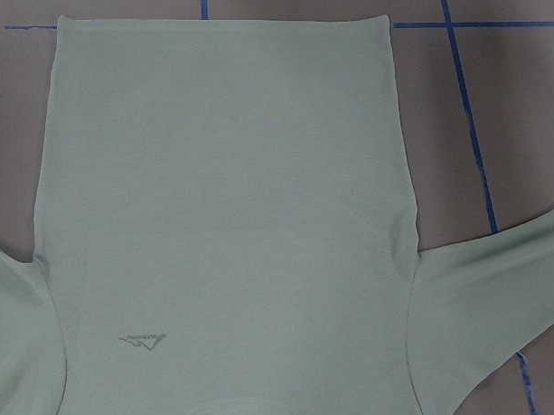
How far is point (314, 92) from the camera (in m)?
0.952
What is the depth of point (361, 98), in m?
0.955
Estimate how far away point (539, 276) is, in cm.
84.5
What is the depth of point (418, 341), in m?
0.801
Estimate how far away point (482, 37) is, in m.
1.016
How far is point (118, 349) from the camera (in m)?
0.782
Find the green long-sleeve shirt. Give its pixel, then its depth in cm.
(224, 300), 81.4 cm
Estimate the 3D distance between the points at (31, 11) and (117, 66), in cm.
17.7
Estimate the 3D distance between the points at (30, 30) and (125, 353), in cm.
52.7
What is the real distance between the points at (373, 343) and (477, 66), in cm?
48.4
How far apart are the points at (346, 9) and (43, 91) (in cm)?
49.8
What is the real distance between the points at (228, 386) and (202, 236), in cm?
19.8
